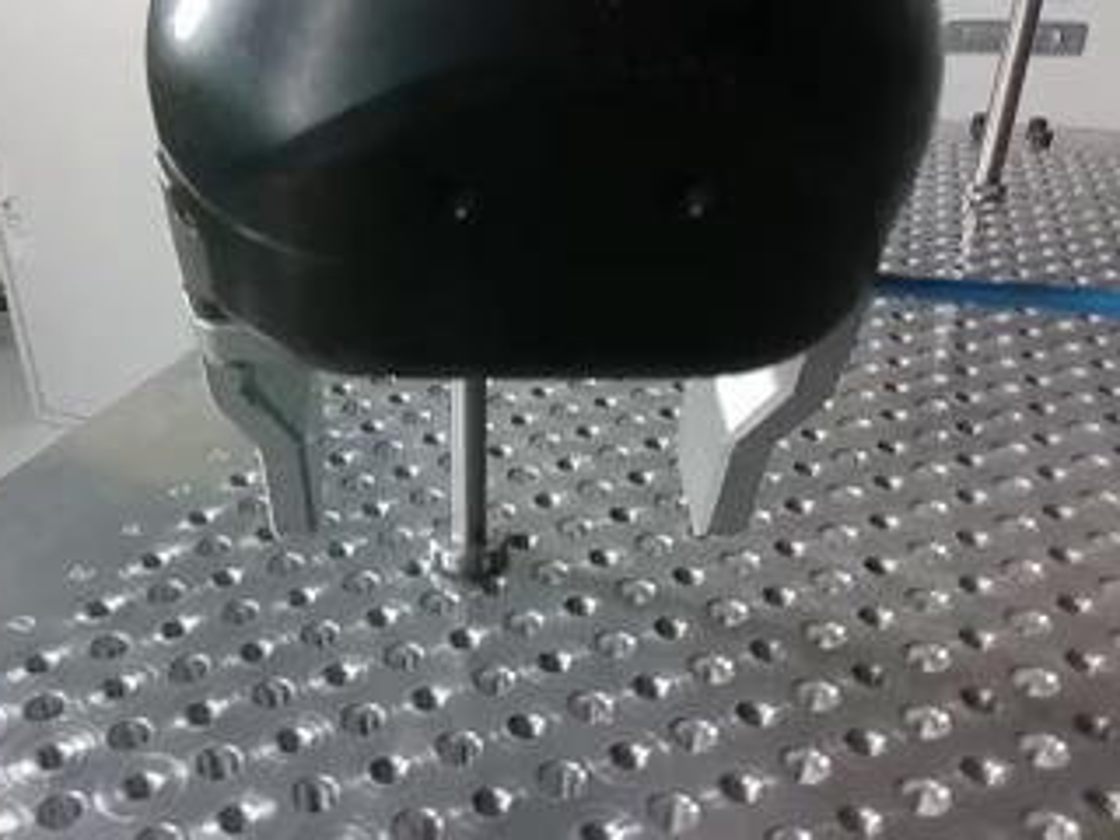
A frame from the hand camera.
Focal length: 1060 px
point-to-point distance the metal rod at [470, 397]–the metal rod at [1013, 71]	375 millimeters
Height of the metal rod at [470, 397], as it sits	45 millimeters
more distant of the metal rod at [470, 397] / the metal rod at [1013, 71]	the metal rod at [1013, 71]
